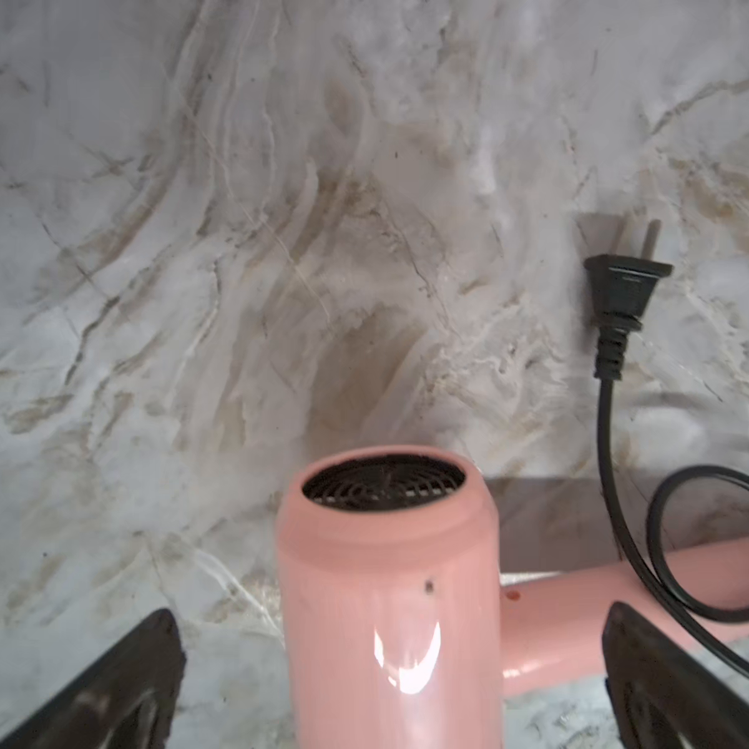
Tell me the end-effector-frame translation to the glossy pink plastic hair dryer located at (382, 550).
left 0.3 centimeters / up 0.2 centimeters / forward 2.0 centimeters
